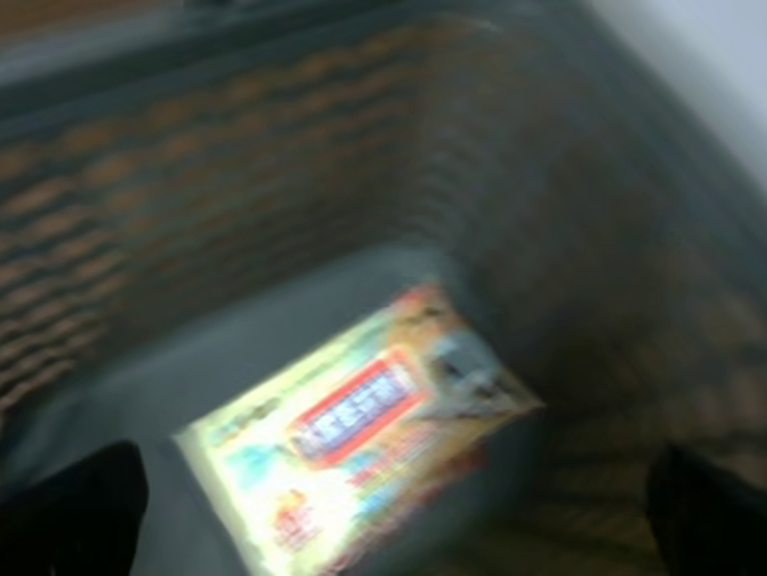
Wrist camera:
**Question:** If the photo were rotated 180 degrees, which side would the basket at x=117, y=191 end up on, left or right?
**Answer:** right

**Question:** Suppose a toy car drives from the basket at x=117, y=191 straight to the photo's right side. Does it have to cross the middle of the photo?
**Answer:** yes

